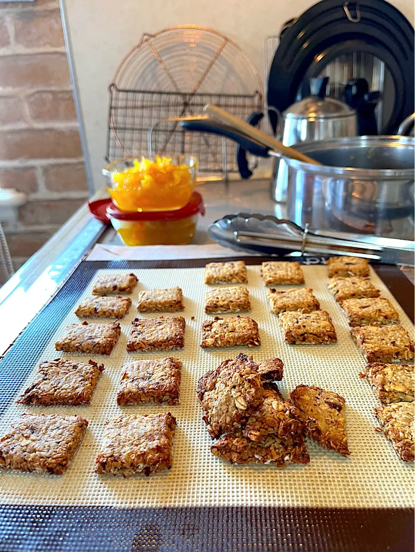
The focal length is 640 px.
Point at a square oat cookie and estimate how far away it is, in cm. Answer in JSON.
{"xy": [261, 450], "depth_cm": 42.7}
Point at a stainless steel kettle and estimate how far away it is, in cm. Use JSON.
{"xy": [309, 127], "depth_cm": 70.7}
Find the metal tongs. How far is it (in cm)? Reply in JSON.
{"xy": [310, 242], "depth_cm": 61.4}
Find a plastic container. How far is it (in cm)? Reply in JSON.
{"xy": [158, 224], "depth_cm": 65.3}
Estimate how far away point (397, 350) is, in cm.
49.0
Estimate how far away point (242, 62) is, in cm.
81.8
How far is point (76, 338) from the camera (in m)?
0.513
